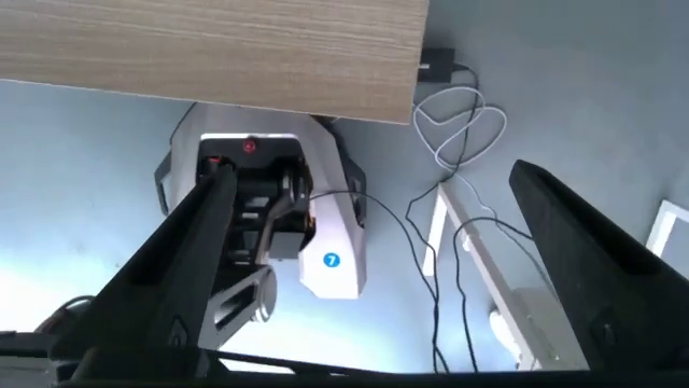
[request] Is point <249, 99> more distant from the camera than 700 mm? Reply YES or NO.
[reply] NO.
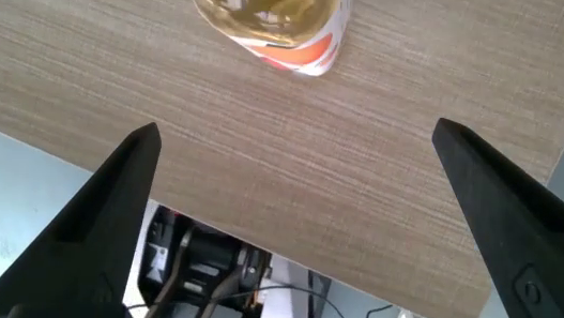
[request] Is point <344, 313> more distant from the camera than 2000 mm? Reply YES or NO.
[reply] NO.
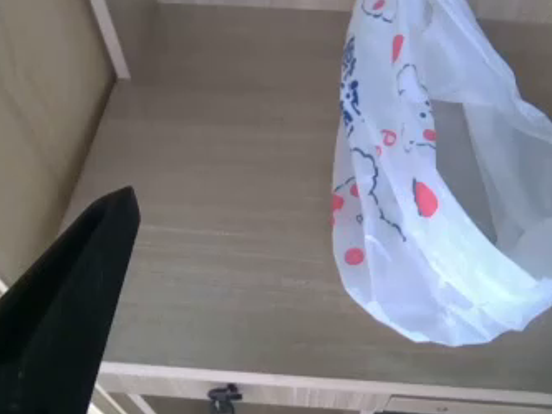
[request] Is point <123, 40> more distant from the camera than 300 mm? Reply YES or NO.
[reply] YES.
